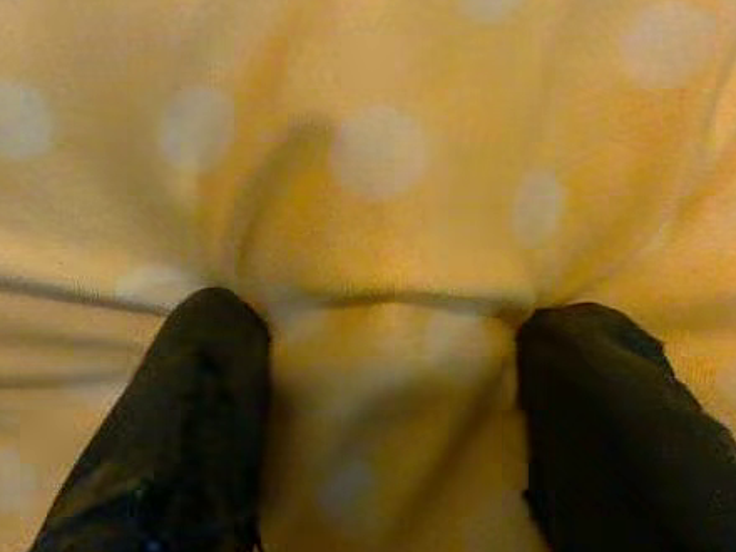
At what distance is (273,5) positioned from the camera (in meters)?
0.079

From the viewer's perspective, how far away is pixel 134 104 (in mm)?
84

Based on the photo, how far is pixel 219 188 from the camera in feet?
0.286

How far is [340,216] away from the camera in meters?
0.084

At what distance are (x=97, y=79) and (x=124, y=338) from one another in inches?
1.44

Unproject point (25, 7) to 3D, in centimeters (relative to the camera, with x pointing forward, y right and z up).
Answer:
(8.2, -4.3, 3.3)

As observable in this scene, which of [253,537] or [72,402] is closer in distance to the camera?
[253,537]

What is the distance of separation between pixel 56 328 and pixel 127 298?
0.013 meters

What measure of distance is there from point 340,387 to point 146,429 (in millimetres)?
30

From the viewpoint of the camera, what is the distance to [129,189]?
8.8 cm

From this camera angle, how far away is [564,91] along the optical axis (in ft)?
0.279

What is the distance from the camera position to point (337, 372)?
0.294 ft

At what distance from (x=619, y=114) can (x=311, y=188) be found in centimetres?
4.0

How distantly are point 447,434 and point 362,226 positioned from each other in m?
0.031

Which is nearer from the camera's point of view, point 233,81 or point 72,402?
point 233,81

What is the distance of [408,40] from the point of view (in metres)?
0.081

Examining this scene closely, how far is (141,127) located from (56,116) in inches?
0.44

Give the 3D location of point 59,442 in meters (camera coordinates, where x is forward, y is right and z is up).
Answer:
(0.105, -0.048, -0.026)

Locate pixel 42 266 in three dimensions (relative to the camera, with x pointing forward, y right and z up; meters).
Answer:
(0.094, -0.046, 0.001)

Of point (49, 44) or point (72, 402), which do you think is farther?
point (72, 402)

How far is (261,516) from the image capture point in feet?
0.307
